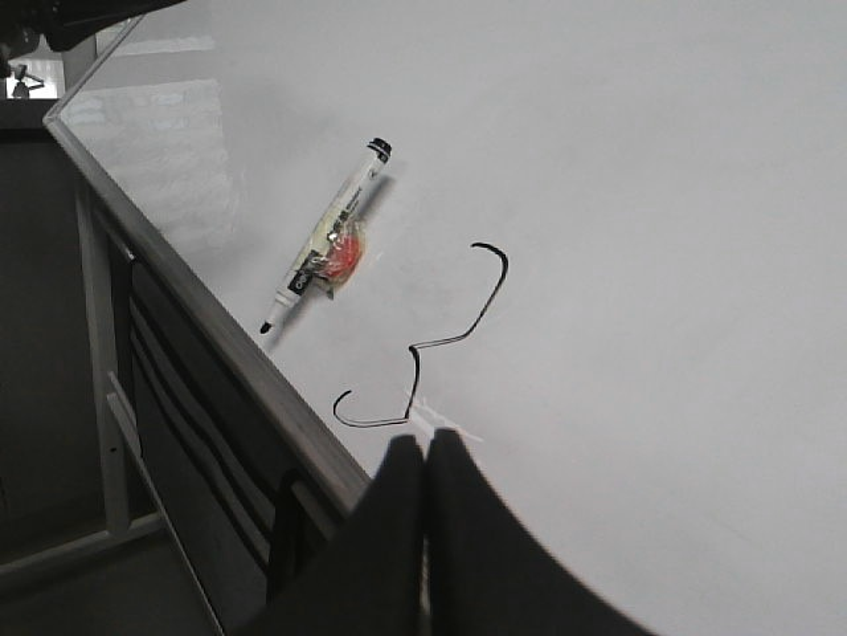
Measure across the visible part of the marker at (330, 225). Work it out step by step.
Actual span ~ 13.7 cm
Edge pixels: (264, 333), (383, 141)
Span in the image = sqrt((383 - 264)**2 + (333 - 141)**2) = 226 px
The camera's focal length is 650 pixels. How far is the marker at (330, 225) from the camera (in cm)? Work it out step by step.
Distance from the camera = focal length * actual span / span in the image = 650 * 13.7 / 226 = 39.4 cm
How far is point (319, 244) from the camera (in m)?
0.390
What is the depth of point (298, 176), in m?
0.477
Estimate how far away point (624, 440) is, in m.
0.272
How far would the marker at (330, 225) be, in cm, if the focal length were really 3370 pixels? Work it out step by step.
Distance from the camera = focal length * actual span / span in the image = 3370 * 13.7 / 226 = 204.3 cm
